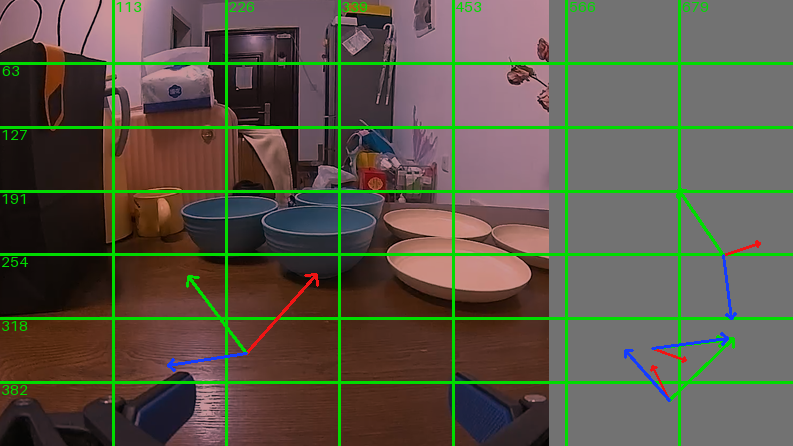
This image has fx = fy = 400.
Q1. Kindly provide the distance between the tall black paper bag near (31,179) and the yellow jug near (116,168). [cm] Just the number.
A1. 30.0

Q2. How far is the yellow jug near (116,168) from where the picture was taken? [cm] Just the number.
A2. 70.5

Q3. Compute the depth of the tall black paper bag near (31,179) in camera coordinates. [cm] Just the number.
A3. 40.8

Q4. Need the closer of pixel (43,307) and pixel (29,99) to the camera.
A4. pixel (29,99)

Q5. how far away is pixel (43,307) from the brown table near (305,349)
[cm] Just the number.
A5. 34.3

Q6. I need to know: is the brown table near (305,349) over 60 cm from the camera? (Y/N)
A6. N

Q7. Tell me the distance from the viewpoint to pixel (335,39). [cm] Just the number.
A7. 323.1

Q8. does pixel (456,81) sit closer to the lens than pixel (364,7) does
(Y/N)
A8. Y

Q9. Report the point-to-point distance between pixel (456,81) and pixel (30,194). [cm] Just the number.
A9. 218.4

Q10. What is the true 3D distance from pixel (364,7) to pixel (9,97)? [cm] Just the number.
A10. 357.4

